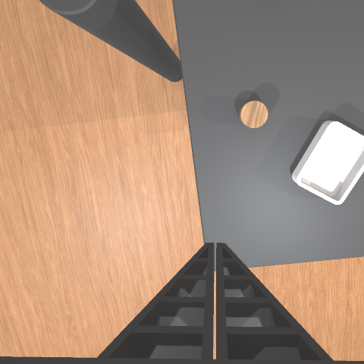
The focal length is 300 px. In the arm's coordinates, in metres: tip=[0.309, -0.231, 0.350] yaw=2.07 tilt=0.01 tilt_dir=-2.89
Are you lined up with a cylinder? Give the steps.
Cylinder: at (253, 114)
Going straight down, the gripper lands at: (215, 151)
Error right in the image ≈ 0.047 m
Error up in the image ≈ 0.052 m
Image right, in the arm's axes = (cos(yaw), sin(yaw)) = (cos(2.07), sin(2.07)) = (-0.479, 0.878)
Image up, in the arm's axes = (-sin(yaw), cos(yaw)) = (-0.878, -0.479)
Move = error right · image right + error up · image up = 0.047 · (-0.479, 0.878) + 0.052 · (-0.878, -0.479) = (-0.068, 0.016) m
Goal = tip + move = (0.309, -0.231) + (-0.068, 0.016) = (0.241, -0.215) m
Length of the move = √((-0.068)² + 0.016²) = 0.070 m
Lined up (within 0.02 m)? 0.070 ≥ 0.02, so no
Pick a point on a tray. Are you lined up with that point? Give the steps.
Tray: at (333, 161)
Going straight down, the gripper lands at: (215, 151)
Error right in the image ≈ 0.162 m
Error up in the image ≈ -0.012 m
Image right, in the arm's axes = (cos(yaw), sin(yaw)) = (cos(2.07), sin(2.07)) = (-0.479, 0.878)
Image up, in the arm's axes = (-sin(yaw), cos(yaw)) = (-0.878, -0.479)
Move = error right · image right + error up · image up = 0.162 · (-0.479, 0.878) + (-0.012) · (-0.878, -0.479) = (-0.067, 0.148) m
Goal = tip + move = (0.309, -0.231) + (-0.067, 0.148) = (0.242, -0.083) m
Length of the move = √((-0.067)² + 0.148²) = 0.162 m
Lined up (within 0.02 m)? 0.162 ≥ 0.02, so no
